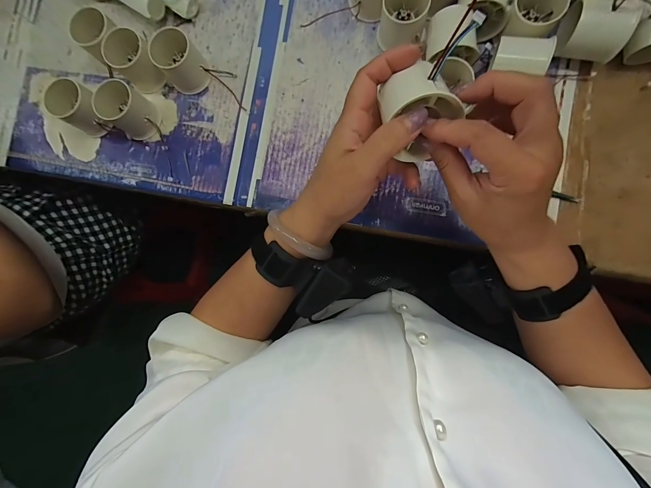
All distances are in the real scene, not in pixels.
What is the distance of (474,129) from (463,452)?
0.194 metres

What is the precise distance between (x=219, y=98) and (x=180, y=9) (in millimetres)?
121

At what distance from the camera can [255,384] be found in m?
0.197

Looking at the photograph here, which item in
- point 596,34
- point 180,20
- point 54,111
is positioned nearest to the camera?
point 596,34

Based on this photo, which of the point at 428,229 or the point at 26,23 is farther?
the point at 26,23

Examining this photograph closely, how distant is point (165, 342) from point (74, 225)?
0.417 m

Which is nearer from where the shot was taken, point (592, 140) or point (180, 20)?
point (592, 140)

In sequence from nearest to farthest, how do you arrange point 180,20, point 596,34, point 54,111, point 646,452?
point 646,452, point 596,34, point 54,111, point 180,20

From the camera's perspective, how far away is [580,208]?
0.328m

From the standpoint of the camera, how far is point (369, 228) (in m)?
0.354

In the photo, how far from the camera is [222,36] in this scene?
38.6 cm

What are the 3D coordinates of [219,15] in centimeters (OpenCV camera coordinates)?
(-14.0, -30.4, 38.6)

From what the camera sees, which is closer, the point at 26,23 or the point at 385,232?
the point at 385,232

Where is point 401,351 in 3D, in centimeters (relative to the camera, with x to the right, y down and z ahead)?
(6.0, 8.5, 23.0)

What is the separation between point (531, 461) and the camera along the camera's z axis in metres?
0.165

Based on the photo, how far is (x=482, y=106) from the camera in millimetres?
208

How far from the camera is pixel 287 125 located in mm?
372

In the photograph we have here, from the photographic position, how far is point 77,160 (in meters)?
0.402

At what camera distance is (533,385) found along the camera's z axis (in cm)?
20.1

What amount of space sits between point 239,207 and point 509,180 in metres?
0.297

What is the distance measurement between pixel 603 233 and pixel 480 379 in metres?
0.258

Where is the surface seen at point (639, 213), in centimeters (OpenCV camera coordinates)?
(34.9, -3.4, 32.3)

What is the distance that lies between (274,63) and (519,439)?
1.461 ft
